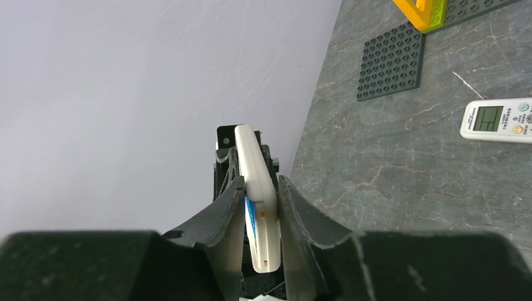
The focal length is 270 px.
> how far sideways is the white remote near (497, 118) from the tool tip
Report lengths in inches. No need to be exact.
Around 11 inches right.
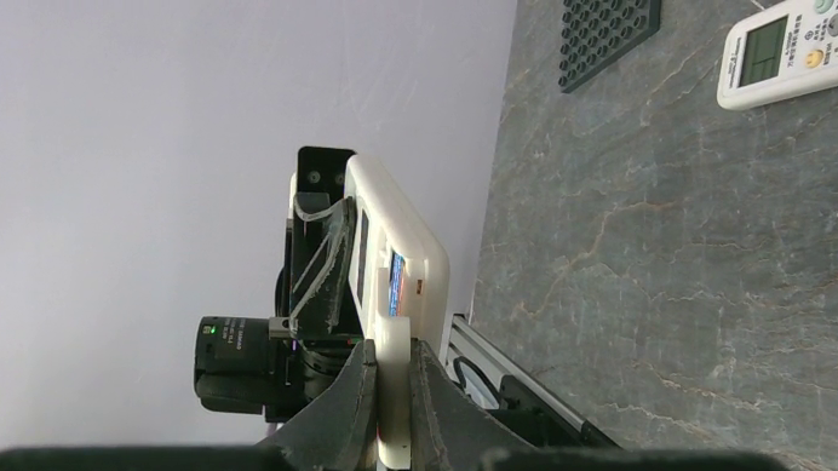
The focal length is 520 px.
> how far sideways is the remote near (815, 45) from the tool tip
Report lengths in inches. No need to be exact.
Around 8 inches right.
